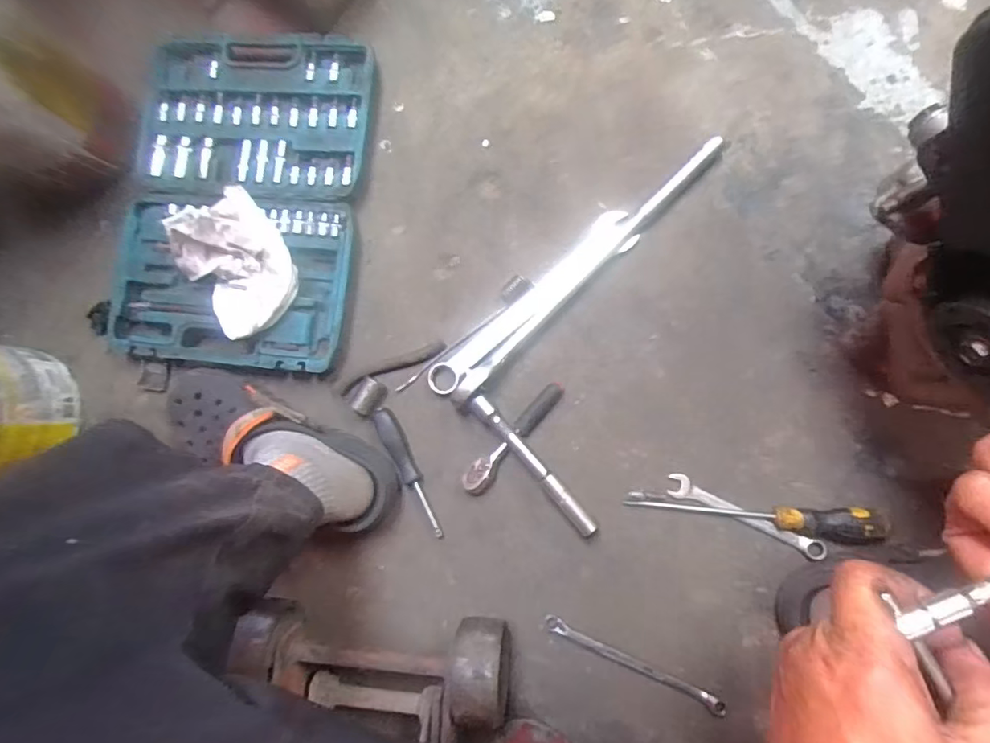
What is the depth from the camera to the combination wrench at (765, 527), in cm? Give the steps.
Edges: (666, 477), (828, 552)
Physical size parallel to the image plane ≈ 18.0 cm
Size in pixels = sqrt((828 - 666)^2 + (552 - 477)^2) = 179 px
Focal length ≈ 540 px
Depth = focal length * physical size / size in pixels = 540 * 18.0 / 179 = 54.3 cm
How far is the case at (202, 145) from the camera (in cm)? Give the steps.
Edges: (266, 36), (219, 367)
Physical size parallel to the image plane ≈ 38.6 cm
Size in pixels = sqrt((266 - 219)^2 + (367 - 36)^2) = 334 px
Depth = focal length * physical size / size in pixels = 540 * 38.6 / 334 = 62.4 cm
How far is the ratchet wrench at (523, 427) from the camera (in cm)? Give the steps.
Edges: (555, 383), (466, 493)
Physical size parallel to the image plane ≈ 15.1 cm
Size in pixels = sqrt((555 - 466)^2 + (493 - 383)^2) = 141 px
Depth = focal length * physical size / size in pixels = 540 * 15.1 / 141 = 57.8 cm
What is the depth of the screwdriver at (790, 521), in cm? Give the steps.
Edges: (627, 506), (882, 516)
Physical size parallel to the image plane ≈ 25.3 cm
Size in pixels = sqrt((882 - 627)^2 + (516 - 506)^2) = 255 px
Depth = focal length * physical size / size in pixels = 540 * 25.3 / 255 = 53.6 cm
